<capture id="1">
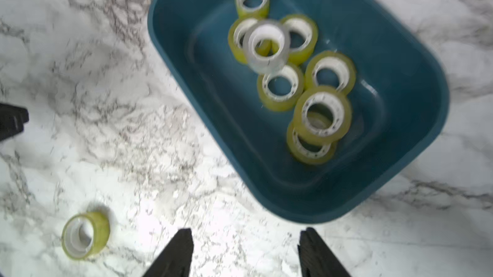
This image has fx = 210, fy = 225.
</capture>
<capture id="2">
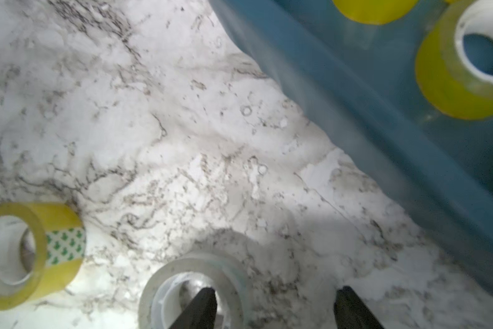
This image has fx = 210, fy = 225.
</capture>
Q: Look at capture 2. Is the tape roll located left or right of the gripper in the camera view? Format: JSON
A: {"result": "left"}
